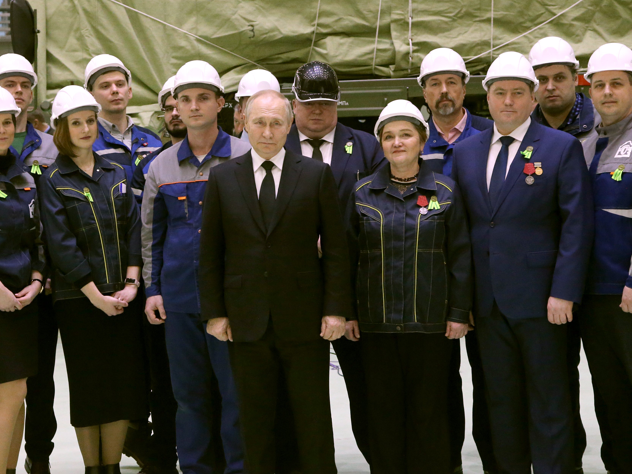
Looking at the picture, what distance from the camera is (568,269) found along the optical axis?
11.6 feet

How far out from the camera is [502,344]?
371 centimetres

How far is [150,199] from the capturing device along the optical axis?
12.6 feet

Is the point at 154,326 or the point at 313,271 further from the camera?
the point at 154,326

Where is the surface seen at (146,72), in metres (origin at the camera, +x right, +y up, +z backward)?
(-1.26, 1.22, -6.49)

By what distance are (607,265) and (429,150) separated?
3.26ft

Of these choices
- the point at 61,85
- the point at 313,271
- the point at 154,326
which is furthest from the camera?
the point at 61,85

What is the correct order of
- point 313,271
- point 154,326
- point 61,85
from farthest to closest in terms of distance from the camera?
point 61,85
point 154,326
point 313,271

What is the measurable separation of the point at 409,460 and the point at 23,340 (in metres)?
1.67

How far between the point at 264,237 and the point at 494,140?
3.64ft

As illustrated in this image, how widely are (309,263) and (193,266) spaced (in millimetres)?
584

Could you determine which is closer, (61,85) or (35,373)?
(35,373)

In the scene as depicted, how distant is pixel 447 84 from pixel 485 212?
0.80m

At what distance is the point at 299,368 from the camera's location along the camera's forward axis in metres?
3.49

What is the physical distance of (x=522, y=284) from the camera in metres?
3.60

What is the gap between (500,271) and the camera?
363 cm

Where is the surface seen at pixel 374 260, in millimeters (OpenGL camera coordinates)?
(238, -96, -3648)

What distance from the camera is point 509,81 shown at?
3.73 metres

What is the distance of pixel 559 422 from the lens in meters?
3.65

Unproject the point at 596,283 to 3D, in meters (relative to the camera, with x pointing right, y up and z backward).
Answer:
(1.14, -0.19, -3.67)

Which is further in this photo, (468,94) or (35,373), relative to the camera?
(468,94)

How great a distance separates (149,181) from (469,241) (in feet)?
4.59

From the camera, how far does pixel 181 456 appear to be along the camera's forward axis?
3.88m
